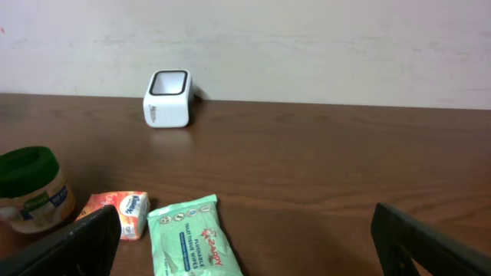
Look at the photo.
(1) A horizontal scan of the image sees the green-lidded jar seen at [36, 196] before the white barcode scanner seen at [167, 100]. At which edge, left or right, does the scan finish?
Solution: Right
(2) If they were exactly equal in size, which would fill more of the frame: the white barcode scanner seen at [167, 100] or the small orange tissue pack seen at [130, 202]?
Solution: The small orange tissue pack
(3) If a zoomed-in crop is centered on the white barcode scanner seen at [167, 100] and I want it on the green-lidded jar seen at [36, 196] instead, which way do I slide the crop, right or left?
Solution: Left
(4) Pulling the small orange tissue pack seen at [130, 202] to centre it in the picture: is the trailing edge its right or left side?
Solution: Left
